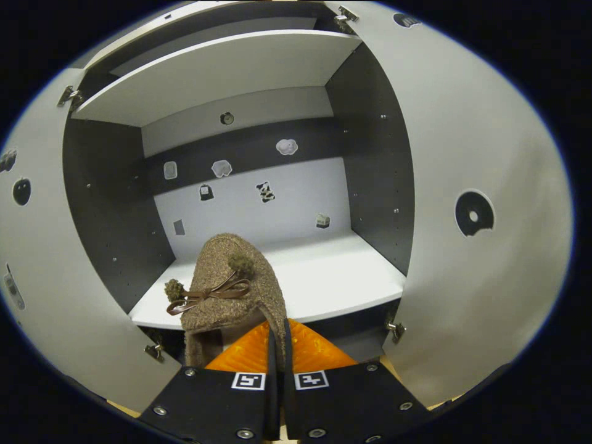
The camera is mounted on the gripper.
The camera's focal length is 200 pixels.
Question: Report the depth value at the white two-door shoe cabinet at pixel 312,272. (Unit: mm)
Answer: 355 millimetres

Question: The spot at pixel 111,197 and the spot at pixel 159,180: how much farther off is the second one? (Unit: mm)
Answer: 148 millimetres

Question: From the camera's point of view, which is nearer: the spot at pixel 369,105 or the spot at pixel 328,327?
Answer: the spot at pixel 369,105

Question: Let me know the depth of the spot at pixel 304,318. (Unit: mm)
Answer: 244 millimetres

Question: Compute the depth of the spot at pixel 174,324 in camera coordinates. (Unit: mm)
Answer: 230 millimetres

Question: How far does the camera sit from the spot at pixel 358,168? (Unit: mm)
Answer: 388 millimetres

